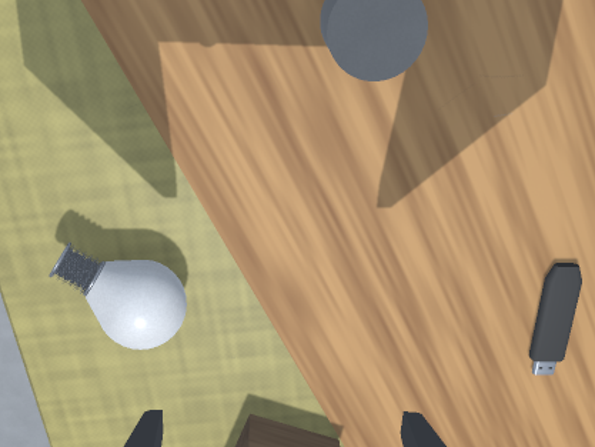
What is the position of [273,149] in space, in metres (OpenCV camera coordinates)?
(-0.008, -0.025, 0.223)

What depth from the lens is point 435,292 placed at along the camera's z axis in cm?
24.8

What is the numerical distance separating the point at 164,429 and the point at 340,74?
0.16 meters

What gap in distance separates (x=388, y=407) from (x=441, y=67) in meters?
0.14

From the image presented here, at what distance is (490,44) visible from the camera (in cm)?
21.3

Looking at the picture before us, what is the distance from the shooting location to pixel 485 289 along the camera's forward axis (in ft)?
0.82

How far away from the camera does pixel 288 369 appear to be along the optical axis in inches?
10.31

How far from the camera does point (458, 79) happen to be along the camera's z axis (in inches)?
8.55

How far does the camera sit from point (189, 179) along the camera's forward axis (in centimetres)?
22.6

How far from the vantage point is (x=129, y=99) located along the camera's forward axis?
0.22 meters

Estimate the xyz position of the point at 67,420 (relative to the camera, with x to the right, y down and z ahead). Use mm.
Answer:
(-94, 81, 268)

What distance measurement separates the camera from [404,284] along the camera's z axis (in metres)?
0.25
